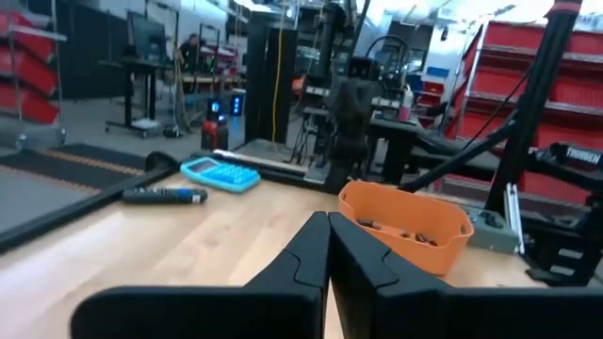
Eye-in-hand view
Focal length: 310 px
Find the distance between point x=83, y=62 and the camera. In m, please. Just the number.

3.88

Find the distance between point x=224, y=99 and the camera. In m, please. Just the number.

5.08

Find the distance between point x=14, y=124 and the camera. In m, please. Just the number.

2.92

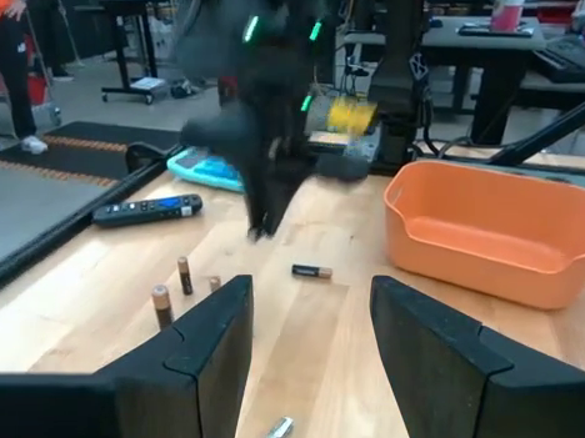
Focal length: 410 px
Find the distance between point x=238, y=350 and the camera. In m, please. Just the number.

0.08

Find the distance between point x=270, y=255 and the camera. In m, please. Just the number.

0.46

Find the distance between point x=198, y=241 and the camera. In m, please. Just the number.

0.48

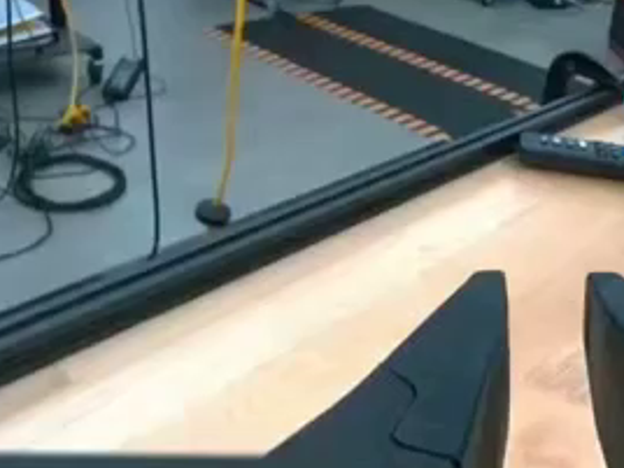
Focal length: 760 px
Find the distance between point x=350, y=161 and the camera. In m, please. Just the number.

2.36

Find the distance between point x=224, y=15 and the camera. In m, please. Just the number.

3.60

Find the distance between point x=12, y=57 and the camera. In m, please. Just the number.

2.68

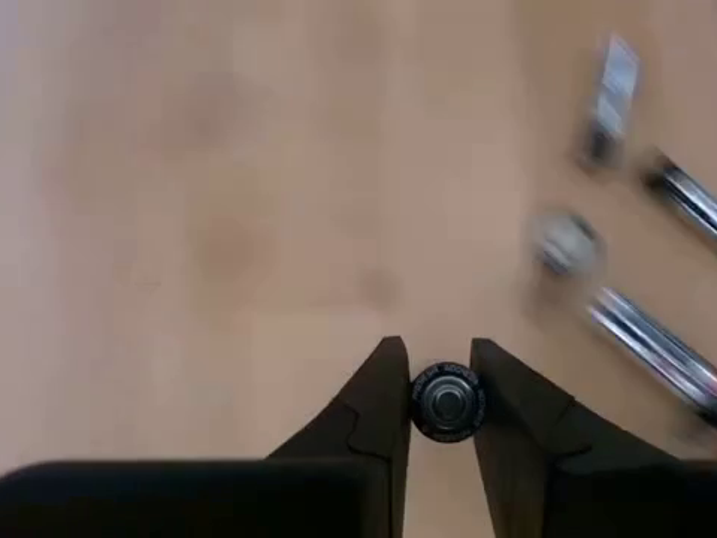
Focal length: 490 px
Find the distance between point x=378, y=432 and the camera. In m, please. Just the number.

0.06

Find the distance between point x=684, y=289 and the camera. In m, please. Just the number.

0.13

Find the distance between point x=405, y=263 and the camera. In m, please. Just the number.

0.16

